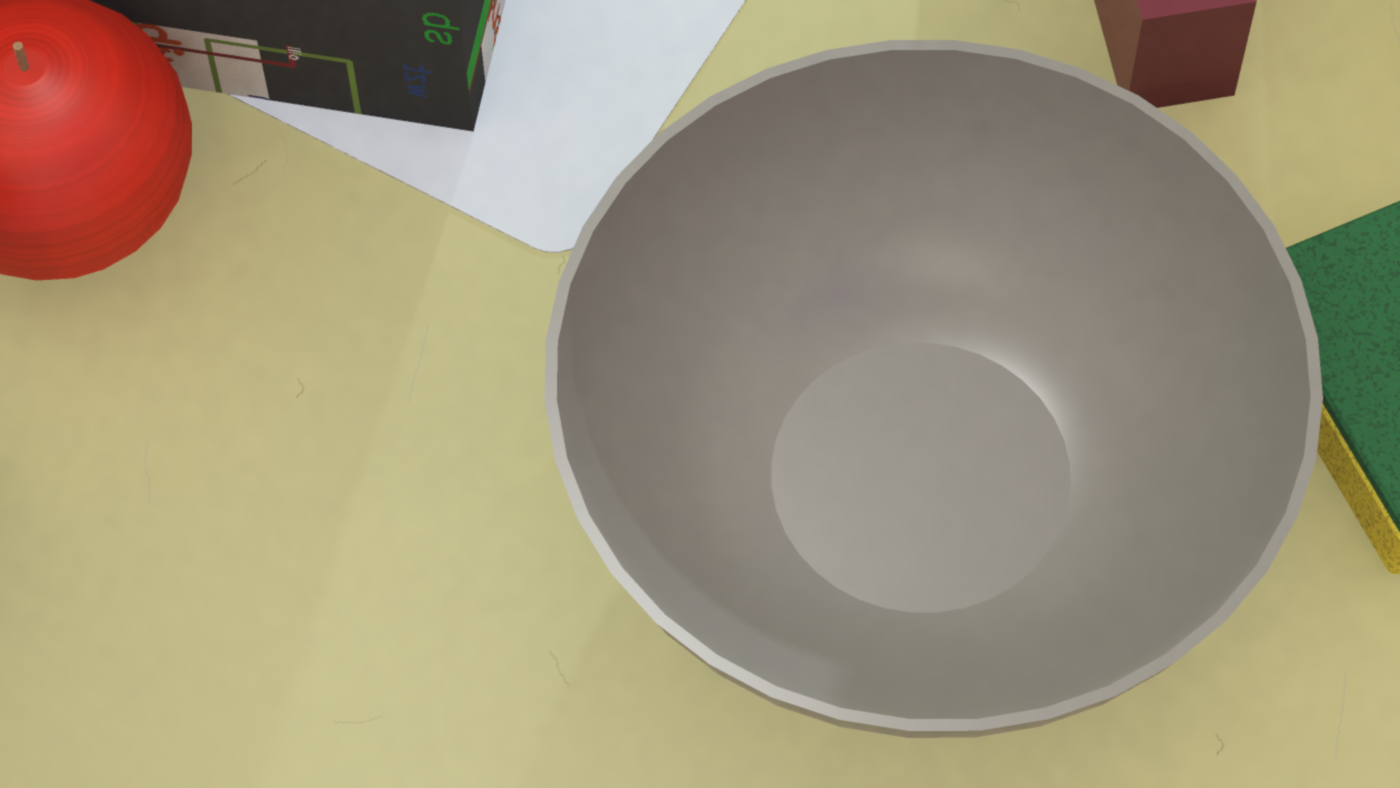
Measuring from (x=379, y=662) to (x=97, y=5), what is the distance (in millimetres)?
188

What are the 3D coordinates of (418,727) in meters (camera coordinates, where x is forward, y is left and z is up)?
(0.930, 0.071, -0.084)

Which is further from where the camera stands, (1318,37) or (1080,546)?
(1318,37)

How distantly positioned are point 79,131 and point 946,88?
0.731ft

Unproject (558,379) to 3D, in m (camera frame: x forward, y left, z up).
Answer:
(0.903, 0.035, 0.004)

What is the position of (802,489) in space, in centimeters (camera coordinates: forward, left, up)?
(95.5, -2.7, -2.5)

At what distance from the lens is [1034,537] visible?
3.111 feet

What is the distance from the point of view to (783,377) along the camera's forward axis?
968mm

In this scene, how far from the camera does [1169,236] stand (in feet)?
3.115

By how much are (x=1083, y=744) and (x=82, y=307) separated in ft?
0.953

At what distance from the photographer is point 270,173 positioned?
100.3 cm

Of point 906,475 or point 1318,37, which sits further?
point 1318,37

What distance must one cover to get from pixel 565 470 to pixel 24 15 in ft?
0.629

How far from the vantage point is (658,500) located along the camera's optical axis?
36.80 inches

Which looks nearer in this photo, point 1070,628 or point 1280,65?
point 1070,628

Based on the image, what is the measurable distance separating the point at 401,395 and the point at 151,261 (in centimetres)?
8.0

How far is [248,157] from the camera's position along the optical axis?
39.60 inches

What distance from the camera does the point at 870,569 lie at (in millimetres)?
945

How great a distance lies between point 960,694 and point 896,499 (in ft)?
0.211

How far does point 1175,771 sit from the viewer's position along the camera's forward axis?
92.3 centimetres

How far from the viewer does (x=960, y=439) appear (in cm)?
96.1
